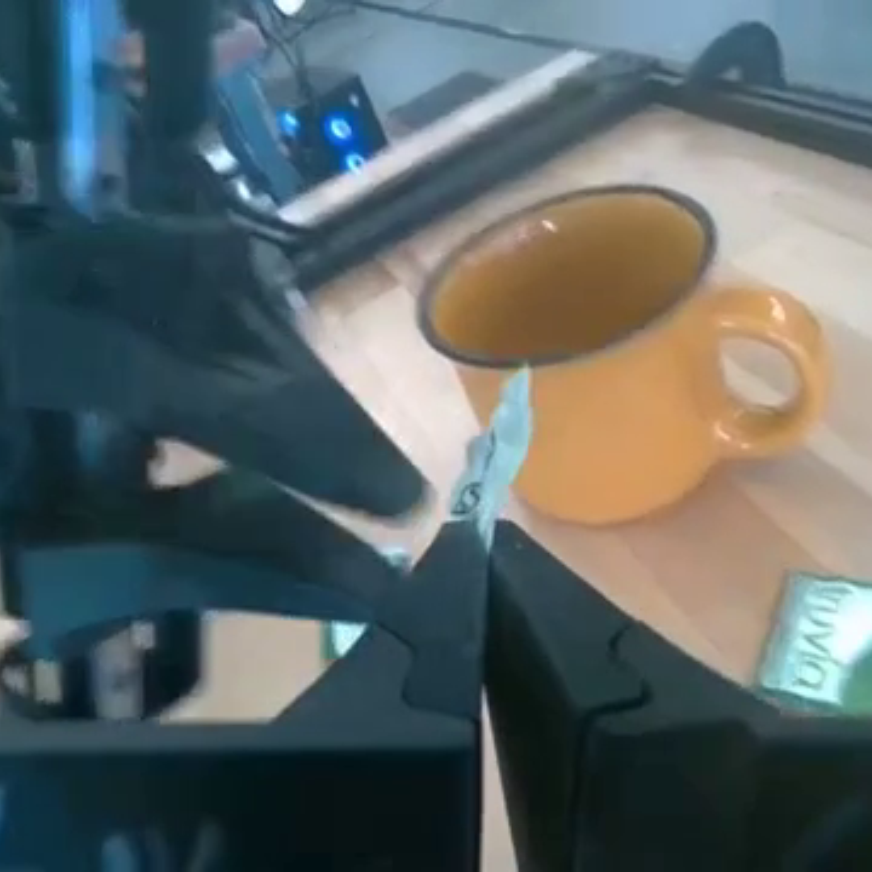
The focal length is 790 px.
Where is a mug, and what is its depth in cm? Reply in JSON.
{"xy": [570, 294], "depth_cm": 33.5}
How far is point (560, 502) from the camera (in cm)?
31.2
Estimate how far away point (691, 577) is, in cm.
28.6
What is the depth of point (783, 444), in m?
0.29
